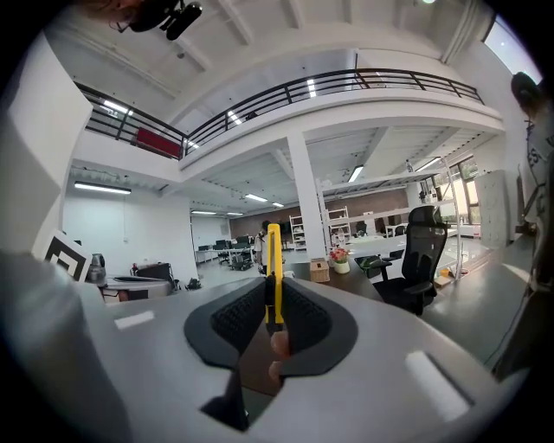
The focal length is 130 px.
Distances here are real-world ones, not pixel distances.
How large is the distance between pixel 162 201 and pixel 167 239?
1.053m

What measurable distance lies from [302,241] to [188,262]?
440.2cm

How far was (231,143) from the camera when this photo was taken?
1.811 metres

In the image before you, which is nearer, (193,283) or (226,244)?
(193,283)

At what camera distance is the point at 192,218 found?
471.7 cm

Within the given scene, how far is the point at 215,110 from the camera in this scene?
3.968 m

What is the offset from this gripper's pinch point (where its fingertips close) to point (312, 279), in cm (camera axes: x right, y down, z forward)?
(26.3, 37.6, 74.7)

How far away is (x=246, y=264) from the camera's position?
4761 mm

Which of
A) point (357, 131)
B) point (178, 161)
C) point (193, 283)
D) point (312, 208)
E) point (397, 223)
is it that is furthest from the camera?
point (397, 223)

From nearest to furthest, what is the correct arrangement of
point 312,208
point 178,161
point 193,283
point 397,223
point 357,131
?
point 312,208, point 357,131, point 178,161, point 193,283, point 397,223

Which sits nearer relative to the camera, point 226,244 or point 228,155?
point 228,155

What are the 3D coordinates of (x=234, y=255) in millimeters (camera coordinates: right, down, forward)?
(-1757, 1589, 5275)

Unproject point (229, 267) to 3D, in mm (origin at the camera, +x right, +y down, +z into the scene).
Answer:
(-1840, 1995, 4902)

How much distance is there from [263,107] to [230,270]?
497.4 cm

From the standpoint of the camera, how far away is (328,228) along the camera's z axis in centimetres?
142.1

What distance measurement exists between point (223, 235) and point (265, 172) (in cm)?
373.6

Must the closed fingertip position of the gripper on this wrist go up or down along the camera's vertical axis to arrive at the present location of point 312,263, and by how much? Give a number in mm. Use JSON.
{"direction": "down", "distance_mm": 308}

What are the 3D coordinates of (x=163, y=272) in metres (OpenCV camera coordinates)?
(-2.546, 1.243, 2.288)

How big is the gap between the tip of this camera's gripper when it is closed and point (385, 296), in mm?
1424

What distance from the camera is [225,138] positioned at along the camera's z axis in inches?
68.97

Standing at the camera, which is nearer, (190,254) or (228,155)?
(228,155)

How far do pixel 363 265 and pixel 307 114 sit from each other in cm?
207.9

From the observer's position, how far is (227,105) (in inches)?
155.14

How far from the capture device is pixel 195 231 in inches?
186.08

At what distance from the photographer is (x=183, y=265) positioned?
3242 mm

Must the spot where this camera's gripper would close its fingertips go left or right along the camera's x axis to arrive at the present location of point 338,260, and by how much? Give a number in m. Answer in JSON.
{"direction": "right", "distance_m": 0.478}

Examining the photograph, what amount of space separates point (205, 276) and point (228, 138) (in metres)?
4.359
